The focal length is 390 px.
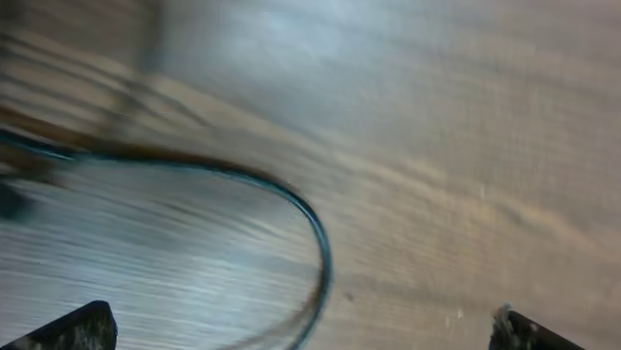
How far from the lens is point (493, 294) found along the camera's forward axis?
0.841 ft

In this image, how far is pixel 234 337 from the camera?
0.218 metres

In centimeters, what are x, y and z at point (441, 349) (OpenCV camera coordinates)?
(9.2, 12.2, 26.4)

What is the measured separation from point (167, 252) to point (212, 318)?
4.8 centimetres

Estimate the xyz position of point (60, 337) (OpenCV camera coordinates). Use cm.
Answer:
(-4.9, 3.2, 7.3)

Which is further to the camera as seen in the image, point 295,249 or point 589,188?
point 589,188

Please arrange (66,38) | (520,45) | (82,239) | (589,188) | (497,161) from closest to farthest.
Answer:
(66,38), (82,239), (520,45), (497,161), (589,188)

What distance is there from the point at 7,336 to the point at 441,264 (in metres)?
0.237

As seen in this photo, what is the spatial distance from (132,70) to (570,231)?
273mm

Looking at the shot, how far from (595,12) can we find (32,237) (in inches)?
11.60

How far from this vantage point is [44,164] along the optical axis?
0.162 meters

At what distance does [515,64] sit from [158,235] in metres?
0.198

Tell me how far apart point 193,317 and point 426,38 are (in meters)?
0.185

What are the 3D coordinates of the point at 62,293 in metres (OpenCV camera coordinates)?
(-0.121, 0.058, 0.183)

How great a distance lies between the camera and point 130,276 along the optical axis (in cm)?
18.9

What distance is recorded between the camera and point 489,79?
0.652ft

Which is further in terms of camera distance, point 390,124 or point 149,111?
point 390,124

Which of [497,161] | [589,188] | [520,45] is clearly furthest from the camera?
[589,188]

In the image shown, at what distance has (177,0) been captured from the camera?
15.3cm

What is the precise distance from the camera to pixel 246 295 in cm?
21.0

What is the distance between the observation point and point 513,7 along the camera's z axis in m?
0.188

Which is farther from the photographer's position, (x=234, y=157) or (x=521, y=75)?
(x=521, y=75)

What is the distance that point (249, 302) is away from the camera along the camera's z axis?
0.212 m
